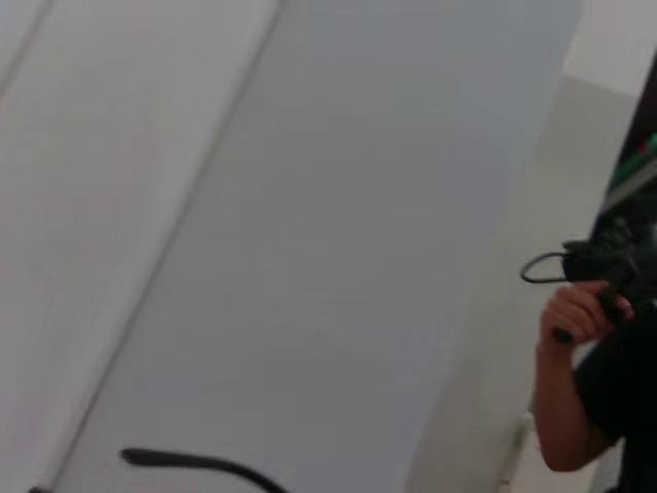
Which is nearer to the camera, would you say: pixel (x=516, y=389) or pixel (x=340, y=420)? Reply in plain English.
Pixel (x=340, y=420).
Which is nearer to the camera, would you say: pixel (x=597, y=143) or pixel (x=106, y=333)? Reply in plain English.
Pixel (x=106, y=333).
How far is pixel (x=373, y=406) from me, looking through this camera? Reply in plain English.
It's roughly 29.5in from the lens.
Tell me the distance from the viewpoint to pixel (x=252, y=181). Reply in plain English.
It's about 31.3in away.
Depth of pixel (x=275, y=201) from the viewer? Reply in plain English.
31.2in or so.
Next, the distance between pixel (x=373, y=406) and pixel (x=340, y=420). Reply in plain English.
Somewhere around 1.7in.
